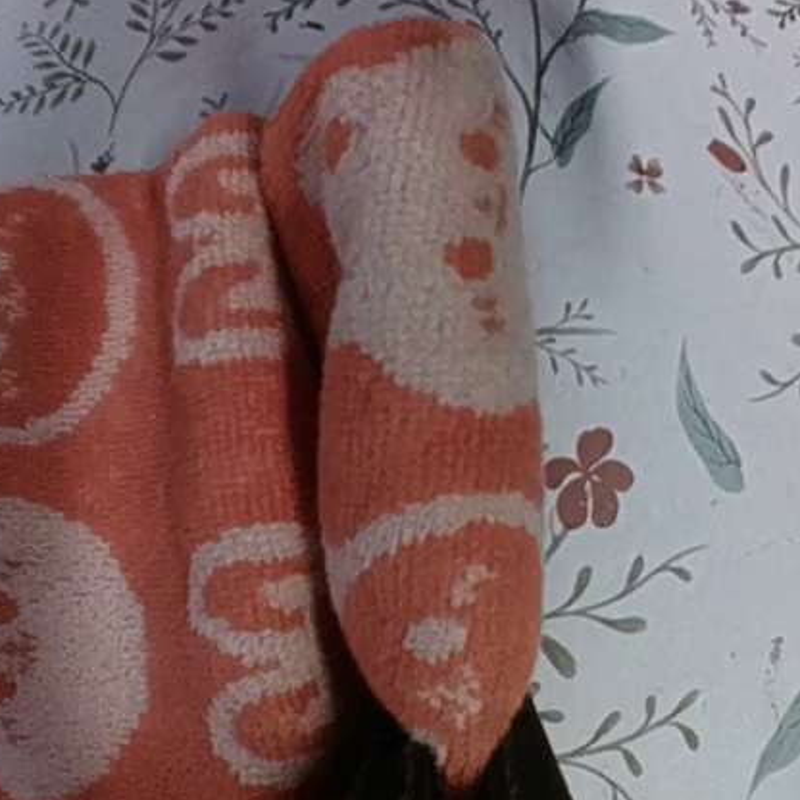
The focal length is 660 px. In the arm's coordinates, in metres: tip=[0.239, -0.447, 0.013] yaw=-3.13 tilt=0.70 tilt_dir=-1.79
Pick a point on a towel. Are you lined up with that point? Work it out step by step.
Towel: at (197, 418)
Going straight down, the gripper lands at: (460, 713)
Offset right in the picture ≈ -0.039 m
Offset up in the picture ≈ 0.044 m
Picture right, in the arm's axes = (cos(yaw), sin(yaw)) = (cos(-3.13), sin(-3.13)) = (-1.000, -0.012)
Picture up, in the arm's axes = (-sin(yaw), cos(yaw)) = (0.012, -1.000)
Move = offset right · picture right + offset up · picture up = -0.039 · (-1.000, -0.012) + 0.044 · (0.012, -1.000) = (0.040, -0.044) m
Goal = tip + move = (0.239, -0.447) + (0.040, -0.044) = (0.279, -0.491) m
Length of the move = √(0.040² + (-0.044)²) = 0.059 m
Lined up (within 0.02 m)? 0.059 ≥ 0.02, so no
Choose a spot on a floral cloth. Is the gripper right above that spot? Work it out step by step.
Floral cloth: at (774, 674)
Going straight down, the gripper lands at: (460, 713)
Offset right in the picture ≈ 0.068 m
Offset up in the picture ≈ -0.003 m
Picture right, in the arm's axes = (cos(yaw), sin(yaw)) = (cos(-3.13), sin(-3.13)) = (-1.000, -0.012)
Picture up, in the arm's axes = (-sin(yaw), cos(yaw)) = (0.012, -1.000)
Move = offset right · picture right + offset up · picture up = 0.068 · (-1.000, -0.012) + (-0.003) · (0.012, -1.000) = (-0.068, 0.002) m
Goal = tip + move = (0.239, -0.447) + (-0.068, 0.002) = (0.171, -0.445) m
Length of the move = √((-0.068)² + 0.002²) = 0.068 m
Lined up (within 0.02 m)? 0.068 ≥ 0.02, so no
